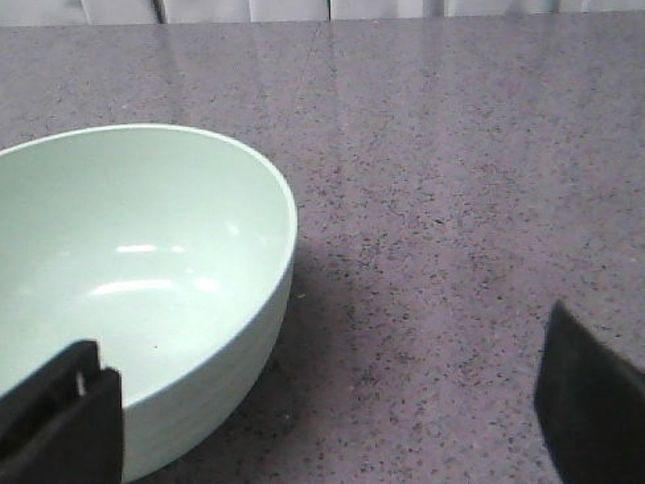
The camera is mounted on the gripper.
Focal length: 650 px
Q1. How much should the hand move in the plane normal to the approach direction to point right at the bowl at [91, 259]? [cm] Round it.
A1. 13 cm to the left, then 9 cm down

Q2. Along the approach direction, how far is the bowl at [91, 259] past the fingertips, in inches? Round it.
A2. 9 in

